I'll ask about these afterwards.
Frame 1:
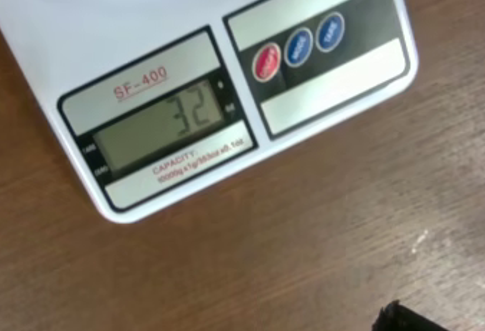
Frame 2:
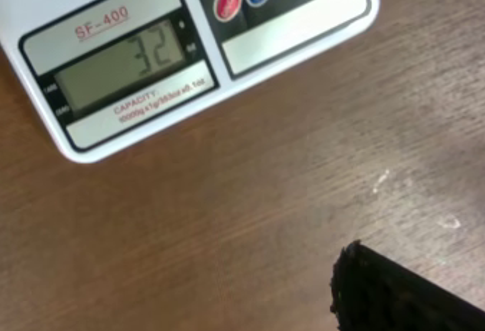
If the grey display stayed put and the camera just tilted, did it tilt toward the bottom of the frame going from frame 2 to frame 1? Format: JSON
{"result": "no"}
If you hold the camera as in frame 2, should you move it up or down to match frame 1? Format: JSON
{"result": "up"}
